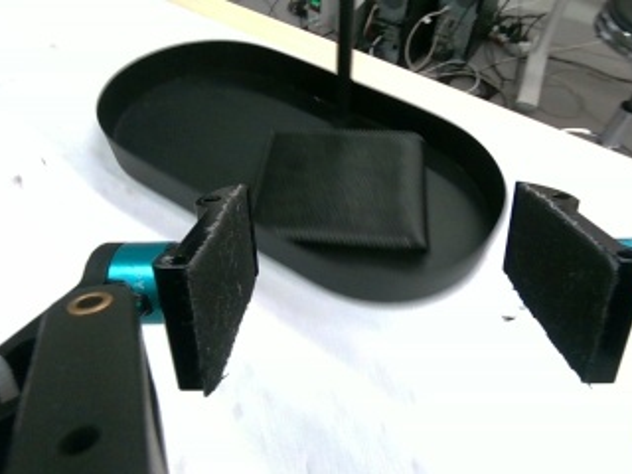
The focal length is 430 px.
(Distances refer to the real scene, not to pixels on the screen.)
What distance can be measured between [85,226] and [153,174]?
52mm

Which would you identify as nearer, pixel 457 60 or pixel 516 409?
pixel 516 409

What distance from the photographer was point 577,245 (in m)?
0.079

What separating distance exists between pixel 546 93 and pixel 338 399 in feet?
5.193

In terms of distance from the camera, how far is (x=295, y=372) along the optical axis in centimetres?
21.9

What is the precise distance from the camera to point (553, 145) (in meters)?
0.358

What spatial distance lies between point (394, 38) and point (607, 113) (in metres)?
0.774

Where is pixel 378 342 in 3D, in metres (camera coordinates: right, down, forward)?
(0.034, 0.057, 0.230)

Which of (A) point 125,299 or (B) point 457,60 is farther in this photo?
(B) point 457,60

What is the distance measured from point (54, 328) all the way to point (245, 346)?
0.167 m

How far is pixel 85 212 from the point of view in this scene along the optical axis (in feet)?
0.932

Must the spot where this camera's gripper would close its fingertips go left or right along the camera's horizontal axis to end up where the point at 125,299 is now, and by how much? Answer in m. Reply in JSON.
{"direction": "left", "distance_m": 0.048}

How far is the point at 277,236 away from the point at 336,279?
41 mm

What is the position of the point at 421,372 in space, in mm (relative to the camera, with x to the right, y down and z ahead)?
(55, 70, 220)

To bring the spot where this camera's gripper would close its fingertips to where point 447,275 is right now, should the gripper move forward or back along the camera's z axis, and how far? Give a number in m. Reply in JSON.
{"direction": "forward", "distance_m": 0.117}

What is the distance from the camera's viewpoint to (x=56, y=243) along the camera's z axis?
26.9cm

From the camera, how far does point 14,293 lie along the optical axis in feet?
0.810

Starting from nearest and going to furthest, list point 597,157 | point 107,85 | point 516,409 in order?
point 516,409, point 107,85, point 597,157

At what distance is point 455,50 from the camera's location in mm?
1531

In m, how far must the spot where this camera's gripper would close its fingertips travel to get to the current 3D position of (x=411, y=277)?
0.117

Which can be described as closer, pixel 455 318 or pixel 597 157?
pixel 455 318

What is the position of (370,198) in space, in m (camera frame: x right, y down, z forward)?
(0.036, -0.025, 0.276)

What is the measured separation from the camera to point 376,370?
220 mm

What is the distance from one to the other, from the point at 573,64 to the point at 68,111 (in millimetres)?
1806

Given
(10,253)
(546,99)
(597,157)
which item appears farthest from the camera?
(546,99)

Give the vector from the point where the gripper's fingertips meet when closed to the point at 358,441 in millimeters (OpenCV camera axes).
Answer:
(3, 89, 88)

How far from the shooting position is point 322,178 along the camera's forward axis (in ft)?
0.948
